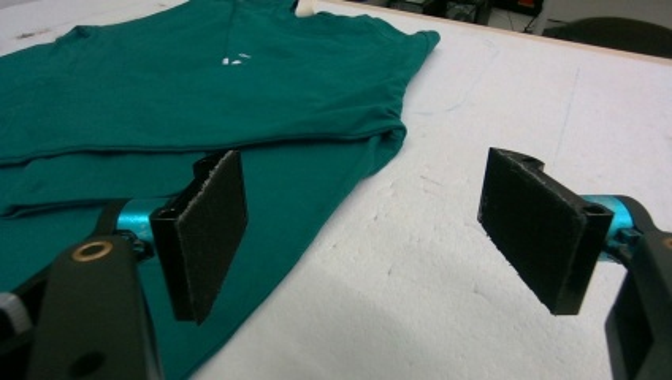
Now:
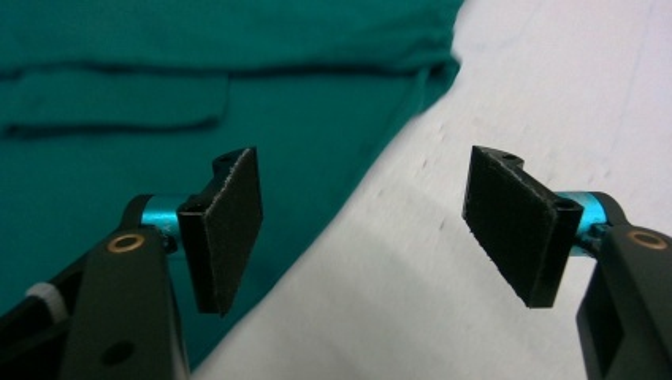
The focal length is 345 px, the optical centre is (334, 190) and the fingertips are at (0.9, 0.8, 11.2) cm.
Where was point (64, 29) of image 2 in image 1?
[68, 123]
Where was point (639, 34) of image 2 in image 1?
[568, 92]
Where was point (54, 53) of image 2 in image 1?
[58, 143]
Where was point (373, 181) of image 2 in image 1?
[328, 235]
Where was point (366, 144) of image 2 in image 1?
[322, 204]
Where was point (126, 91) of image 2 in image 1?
[115, 170]
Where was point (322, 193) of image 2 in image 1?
[282, 248]
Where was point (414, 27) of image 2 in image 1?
[367, 102]
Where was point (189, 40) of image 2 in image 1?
[173, 125]
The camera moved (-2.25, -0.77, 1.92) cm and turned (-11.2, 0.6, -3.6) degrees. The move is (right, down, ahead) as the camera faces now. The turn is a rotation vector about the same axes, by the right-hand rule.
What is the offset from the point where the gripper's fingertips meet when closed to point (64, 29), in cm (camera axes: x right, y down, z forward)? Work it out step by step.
Same point in image 1: (68, 123)
Lens distortion: small, but the shift is too small to rely on once the turn is undone
Depth by eye: about 19.7 cm
Right of the camera: about -15.6 cm
Down from the camera: about -9.3 cm
Offset = (right, down, depth) - fingertips = (-15.6, -9.3, 19.7) - (0.9, 0.8, 11.2) = (-16.5, -10.1, 8.5) cm
Between the fingers? no
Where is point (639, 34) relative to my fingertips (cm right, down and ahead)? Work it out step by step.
Same point in image 1: (568, 92)
Lens distortion: small
Without the rotation = (568, 92) rotated by (11.2, -0.6, 3.6) degrees = (588, 31)
Shift in x = 588 - 639 = -51 px
Pixels from centre = 588 - 334 = 254 px
Depth = (focal length * move right - pixels from centre * move ahead) / shift = (345 * (-2.25) - 254 * 1.92) / (-51) = (-776.25 - 487.68) / (-51) = -1263.93 / (-51) = 24.8 cm
Right of the camera: about 22.1 cm
Down from the camera: about -11.3 cm
Offset = (right, down, depth) - fingertips = (22.1, -11.3, 24.8) - (0.9, 0.8, 11.2) = (21.2, -12.1, 13.6) cm
Between the fingers? no
